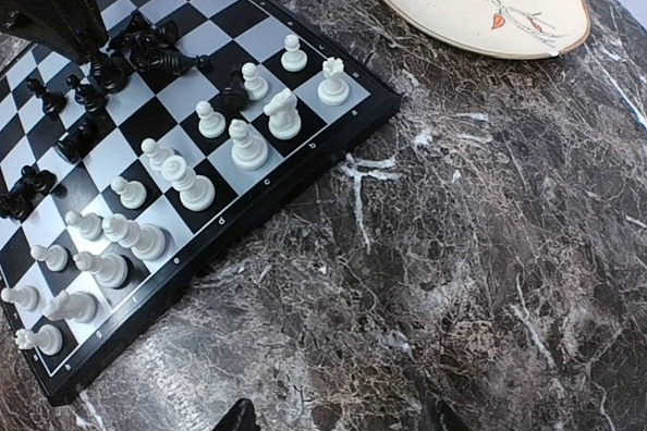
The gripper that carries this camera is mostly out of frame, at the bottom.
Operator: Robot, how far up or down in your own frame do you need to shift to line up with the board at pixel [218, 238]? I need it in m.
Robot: 0.002 metres up
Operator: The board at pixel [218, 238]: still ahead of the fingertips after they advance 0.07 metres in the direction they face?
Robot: yep
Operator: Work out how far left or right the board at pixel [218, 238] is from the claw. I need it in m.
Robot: 0.063 metres to the left
